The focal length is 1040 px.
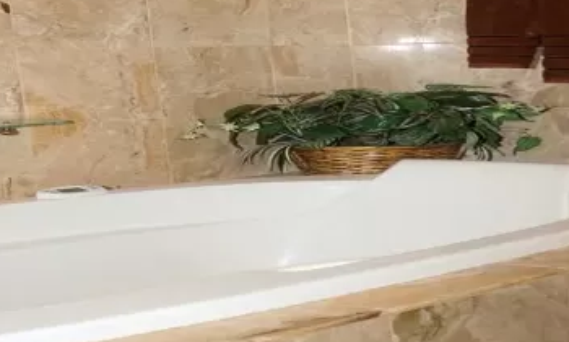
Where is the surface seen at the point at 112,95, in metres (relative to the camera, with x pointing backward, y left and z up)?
(-2.68, 0.44, 0.19)

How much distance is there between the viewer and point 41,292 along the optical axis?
7.33 feet

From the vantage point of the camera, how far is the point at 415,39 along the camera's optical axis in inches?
116

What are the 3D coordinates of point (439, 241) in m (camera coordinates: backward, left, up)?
(-2.35, -0.35, -0.16)

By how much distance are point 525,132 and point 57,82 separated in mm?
1241

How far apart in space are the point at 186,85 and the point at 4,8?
54 cm

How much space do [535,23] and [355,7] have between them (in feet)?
2.04

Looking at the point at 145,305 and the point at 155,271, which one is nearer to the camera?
the point at 145,305

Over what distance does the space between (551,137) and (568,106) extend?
9 centimetres

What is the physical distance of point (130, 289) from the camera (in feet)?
7.62

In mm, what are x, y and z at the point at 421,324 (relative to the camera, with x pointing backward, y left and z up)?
(-1406, -186, -208)

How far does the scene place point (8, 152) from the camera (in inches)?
99.5

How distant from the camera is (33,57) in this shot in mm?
2553

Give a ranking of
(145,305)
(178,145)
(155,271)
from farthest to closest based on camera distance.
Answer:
(178,145) > (155,271) > (145,305)

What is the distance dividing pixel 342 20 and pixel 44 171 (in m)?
1.00

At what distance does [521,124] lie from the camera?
280cm

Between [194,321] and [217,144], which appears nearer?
[194,321]

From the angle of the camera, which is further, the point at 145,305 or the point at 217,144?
the point at 217,144

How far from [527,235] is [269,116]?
4.01 ft

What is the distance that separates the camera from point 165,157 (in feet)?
9.12

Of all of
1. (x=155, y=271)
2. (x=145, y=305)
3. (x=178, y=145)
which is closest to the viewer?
(x=145, y=305)

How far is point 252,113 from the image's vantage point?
2.80 m

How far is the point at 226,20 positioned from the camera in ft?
9.55
